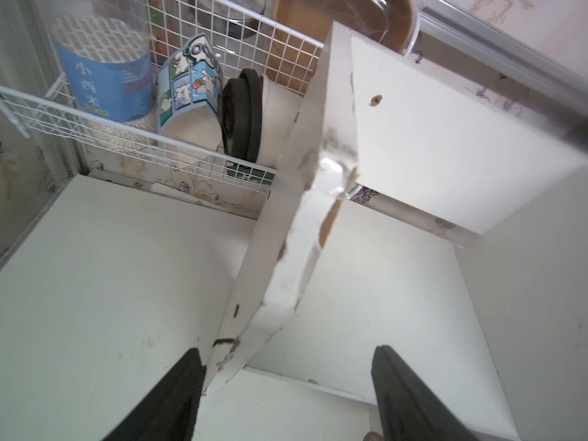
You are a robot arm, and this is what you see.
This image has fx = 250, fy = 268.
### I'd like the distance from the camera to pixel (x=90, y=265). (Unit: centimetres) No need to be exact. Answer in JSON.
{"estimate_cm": 35}

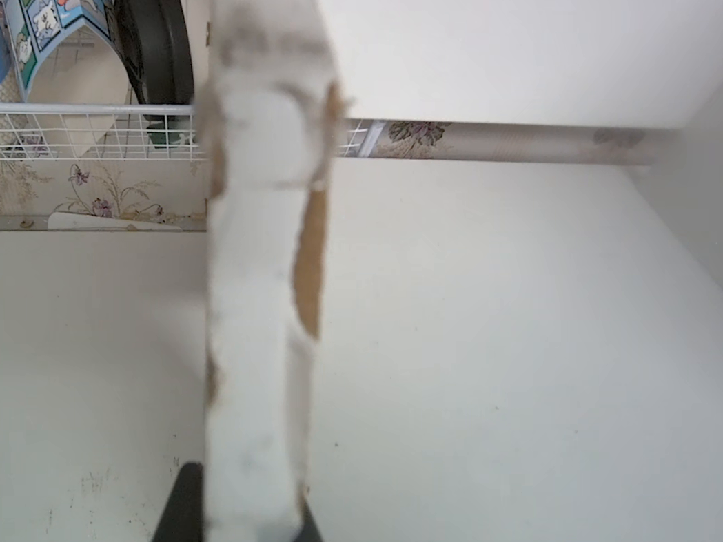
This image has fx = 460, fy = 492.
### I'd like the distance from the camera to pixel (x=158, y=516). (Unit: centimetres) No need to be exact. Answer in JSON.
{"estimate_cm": 32}

